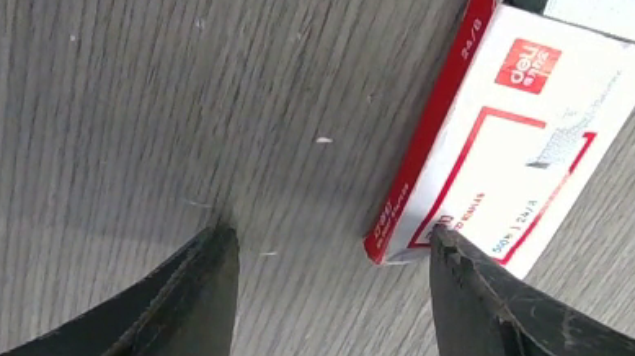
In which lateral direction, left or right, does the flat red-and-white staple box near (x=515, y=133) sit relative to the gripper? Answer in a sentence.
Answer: The flat red-and-white staple box near (x=515, y=133) is positioned to the gripper's right.
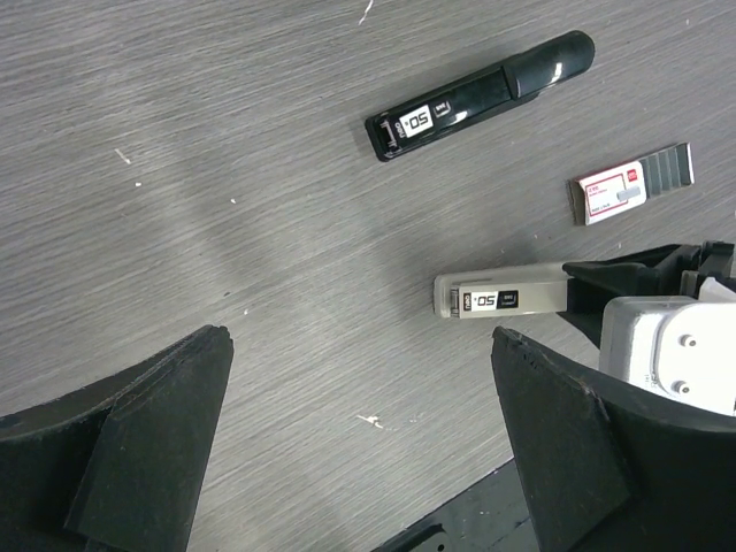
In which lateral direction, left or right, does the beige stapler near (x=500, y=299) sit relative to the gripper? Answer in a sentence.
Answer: The beige stapler near (x=500, y=299) is positioned to the gripper's right.
